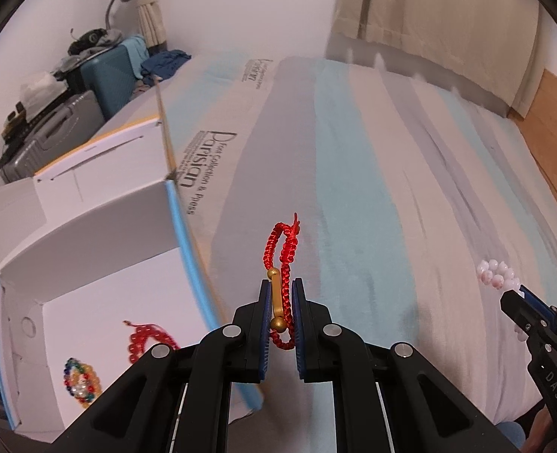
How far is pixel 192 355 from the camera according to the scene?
7.1 centimetres

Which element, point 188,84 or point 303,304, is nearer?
point 303,304

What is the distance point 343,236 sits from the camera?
1.075ft

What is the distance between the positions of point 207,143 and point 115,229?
12.32 inches

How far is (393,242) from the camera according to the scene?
0.32 metres

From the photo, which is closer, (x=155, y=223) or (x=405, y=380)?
(x=405, y=380)

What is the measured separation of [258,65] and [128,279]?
89.3cm

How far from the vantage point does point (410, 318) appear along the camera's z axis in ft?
0.83

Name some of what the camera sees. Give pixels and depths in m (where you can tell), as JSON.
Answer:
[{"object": "red cord bracelet", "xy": [285, 252]}, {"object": "open box", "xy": [95, 226], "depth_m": 0.208}]

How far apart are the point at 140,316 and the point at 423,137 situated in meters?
0.78

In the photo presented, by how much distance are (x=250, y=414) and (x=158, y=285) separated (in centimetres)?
21.9

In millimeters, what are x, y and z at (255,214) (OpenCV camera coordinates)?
(-36, -18, 349)

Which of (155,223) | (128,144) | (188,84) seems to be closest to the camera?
(155,223)

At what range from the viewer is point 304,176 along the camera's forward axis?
0.41 m

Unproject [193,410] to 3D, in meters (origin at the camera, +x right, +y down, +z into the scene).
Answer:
(-0.023, 0.048, 0.043)

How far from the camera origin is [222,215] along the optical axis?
0.34 meters

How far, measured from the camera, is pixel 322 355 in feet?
0.23

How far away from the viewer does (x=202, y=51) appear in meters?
0.87
